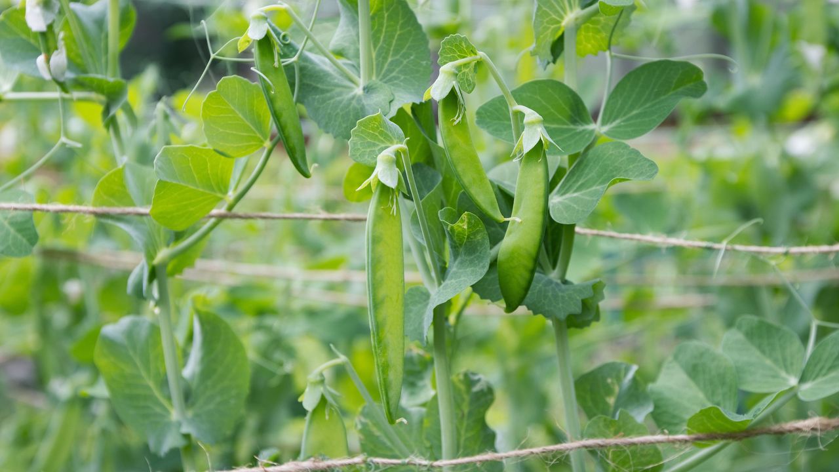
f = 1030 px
- is the green pea pod seen at (387, 295) more distant from the lens than the green leaf seen at (215, 379)
(yes/no)
= no
- what depth is point (392, 319) at
(in millimetres) No need to be exact. Leave out the unit.
= 324
- How far is the green pea pod seen at (387, 295) located from the green leaf seen at (215, 379) in millimetres? No need to be exact. Leave out the unit.
= 123
- If I'm looking through this camera, how far away is point (746, 355) in millimetres? No need to be exact. Leave out the unit.
= 397
